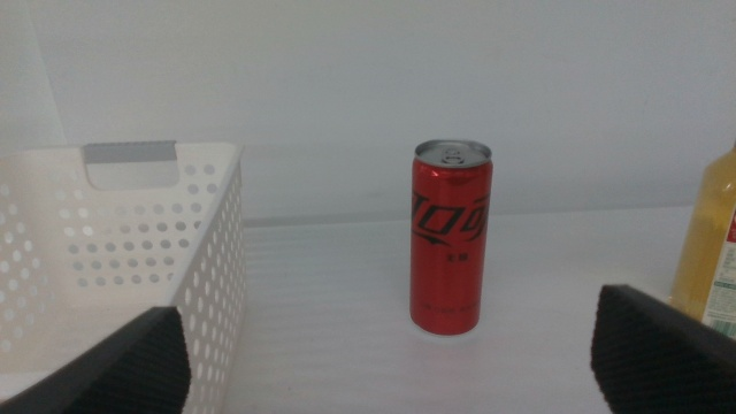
Q: To move the view from the juice bottle at (x=712, y=248) over to the dustbin, should the frame pan right or left?
A: left
Q: Which edge of the dustbin, right or left as the camera sees it, should a person grab to hold it at the end nearest the gripper?
A: right
